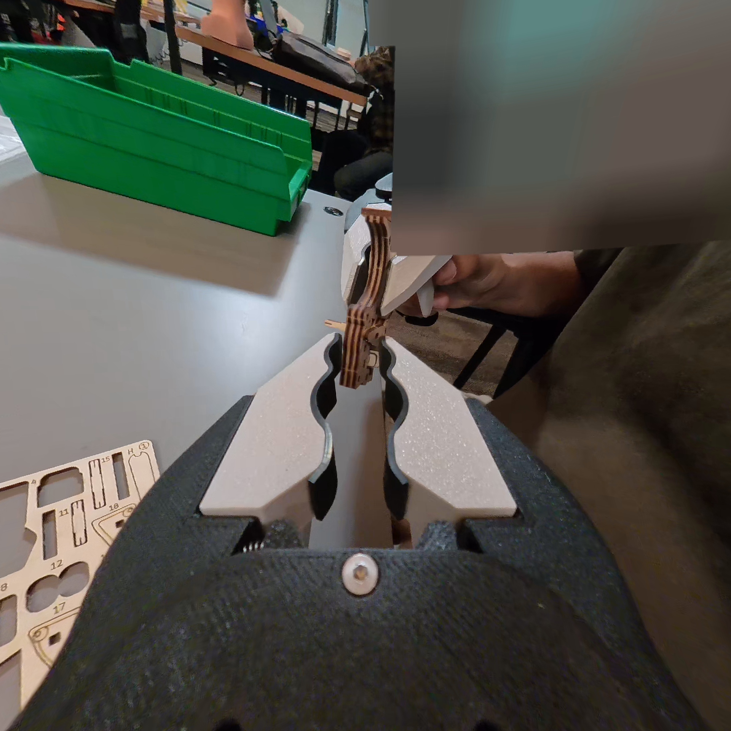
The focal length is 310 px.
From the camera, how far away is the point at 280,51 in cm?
118.9

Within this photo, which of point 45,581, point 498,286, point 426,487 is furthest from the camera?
point 498,286

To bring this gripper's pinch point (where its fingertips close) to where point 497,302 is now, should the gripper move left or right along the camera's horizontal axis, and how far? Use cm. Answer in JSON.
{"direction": "right", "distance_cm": 13.6}

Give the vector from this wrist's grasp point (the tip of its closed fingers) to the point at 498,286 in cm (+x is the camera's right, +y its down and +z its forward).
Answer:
(12.6, -6.1, 13.9)

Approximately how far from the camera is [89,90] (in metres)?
0.287

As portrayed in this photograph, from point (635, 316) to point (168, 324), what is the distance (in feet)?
1.175

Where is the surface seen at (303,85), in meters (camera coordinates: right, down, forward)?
(-0.271, -1.217, 1.333)

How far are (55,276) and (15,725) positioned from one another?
1.045 feet

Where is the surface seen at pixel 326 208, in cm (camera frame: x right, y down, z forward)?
(-6.7, -26.7, 52.1)

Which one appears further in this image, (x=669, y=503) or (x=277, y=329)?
(x=277, y=329)

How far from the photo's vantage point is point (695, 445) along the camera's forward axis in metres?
0.166

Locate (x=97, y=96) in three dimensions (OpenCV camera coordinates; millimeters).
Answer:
(-255, -256, 292)

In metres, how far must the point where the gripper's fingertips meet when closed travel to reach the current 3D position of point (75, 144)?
0.414

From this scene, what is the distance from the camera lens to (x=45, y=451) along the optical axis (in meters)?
0.164

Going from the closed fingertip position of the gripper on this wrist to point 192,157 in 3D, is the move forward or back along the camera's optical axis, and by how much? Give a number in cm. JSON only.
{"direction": "forward", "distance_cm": 17.7}

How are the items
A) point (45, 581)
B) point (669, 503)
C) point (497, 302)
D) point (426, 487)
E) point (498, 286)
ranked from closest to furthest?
point (426, 487) < point (45, 581) < point (669, 503) < point (498, 286) < point (497, 302)

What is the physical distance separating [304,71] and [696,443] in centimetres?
173.5

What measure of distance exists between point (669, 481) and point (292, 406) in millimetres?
222

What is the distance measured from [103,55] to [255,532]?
0.654 m

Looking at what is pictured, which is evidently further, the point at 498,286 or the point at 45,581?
the point at 498,286

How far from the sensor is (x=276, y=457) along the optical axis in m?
0.075

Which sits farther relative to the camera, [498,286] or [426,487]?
[498,286]

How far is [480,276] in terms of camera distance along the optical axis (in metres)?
0.257

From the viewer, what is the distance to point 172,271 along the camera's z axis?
29.4 cm

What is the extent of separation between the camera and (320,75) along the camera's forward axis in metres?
1.285

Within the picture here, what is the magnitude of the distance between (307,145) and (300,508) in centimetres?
56.8

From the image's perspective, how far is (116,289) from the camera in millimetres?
259
